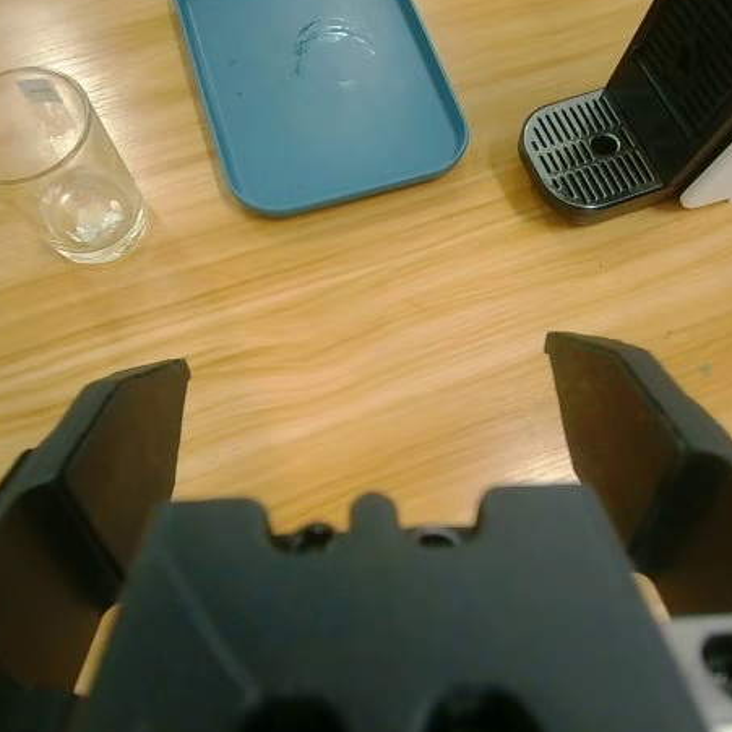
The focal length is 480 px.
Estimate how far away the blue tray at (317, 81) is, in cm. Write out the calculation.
Real size ≈ 17.3 cm
Edges: (200, 104), (432, 46)
Size in pixels = √((432 - 200)² + (104 - 46)²) = 239 px
Depth = focal length × real size / size in pixels = 480 × 17.3 / 239 = 34.7 cm
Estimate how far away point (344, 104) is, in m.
0.344
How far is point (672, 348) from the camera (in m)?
0.308
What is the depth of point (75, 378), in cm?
29.2
